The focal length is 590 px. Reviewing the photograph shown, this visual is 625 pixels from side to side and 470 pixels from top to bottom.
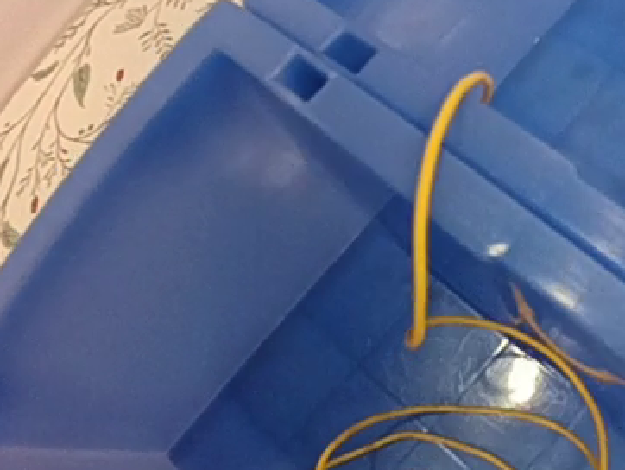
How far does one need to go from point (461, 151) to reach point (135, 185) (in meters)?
0.076

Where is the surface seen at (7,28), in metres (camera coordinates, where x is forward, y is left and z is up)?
(0.359, 0.217, 0.139)

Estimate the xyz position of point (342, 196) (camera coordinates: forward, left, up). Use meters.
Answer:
(0.194, -0.010, 0.013)

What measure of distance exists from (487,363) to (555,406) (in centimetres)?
2.7

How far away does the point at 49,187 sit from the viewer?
311 mm

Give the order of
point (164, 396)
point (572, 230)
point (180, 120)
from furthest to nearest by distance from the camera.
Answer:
point (164, 396)
point (180, 120)
point (572, 230)

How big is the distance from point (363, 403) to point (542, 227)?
129 millimetres

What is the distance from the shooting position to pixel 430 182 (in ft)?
0.306

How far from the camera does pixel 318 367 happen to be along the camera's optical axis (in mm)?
209

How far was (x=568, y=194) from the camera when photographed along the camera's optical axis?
0.089 metres

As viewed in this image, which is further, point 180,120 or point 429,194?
point 180,120

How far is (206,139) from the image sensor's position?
0.457ft

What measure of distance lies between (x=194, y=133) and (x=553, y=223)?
85mm

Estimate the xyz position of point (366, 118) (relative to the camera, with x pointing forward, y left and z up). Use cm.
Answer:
(10.4, -1.0, 2.1)

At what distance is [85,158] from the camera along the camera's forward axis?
13.0 cm

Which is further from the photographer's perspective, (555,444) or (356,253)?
(356,253)

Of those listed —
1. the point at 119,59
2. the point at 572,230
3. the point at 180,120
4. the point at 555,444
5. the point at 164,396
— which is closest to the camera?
the point at 572,230

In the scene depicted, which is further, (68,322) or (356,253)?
(356,253)

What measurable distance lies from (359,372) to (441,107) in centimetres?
12.2

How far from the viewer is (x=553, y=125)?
0.205 m

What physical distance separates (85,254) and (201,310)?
0.053m

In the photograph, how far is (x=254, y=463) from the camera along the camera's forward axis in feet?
0.679

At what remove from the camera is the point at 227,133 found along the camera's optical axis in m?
0.143
